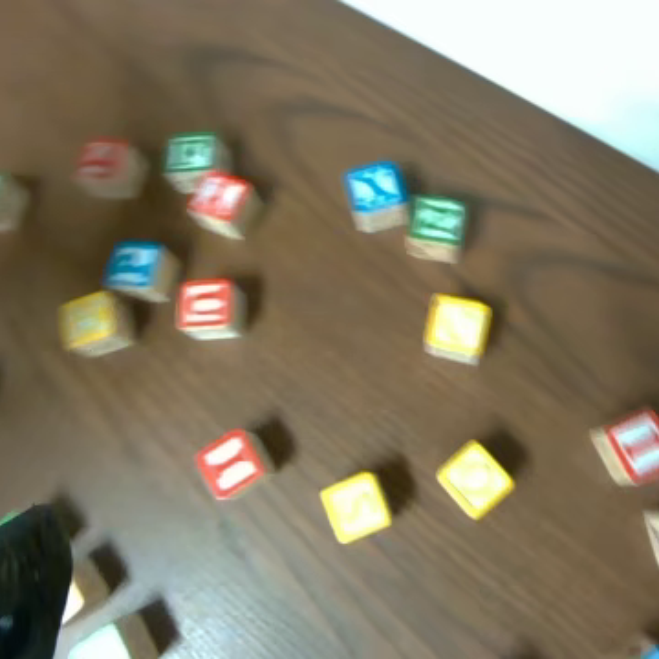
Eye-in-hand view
I'm curious how wide the yellow cube at pixel x=475, y=476 is.
Answer: 3.3 cm
I'm curious how wide the block at pixel x=458, y=313 is.
Answer: 3.5 cm
Checking: how far is the block at pixel x=458, y=313 from my camera right now?
Answer: 34.2 cm
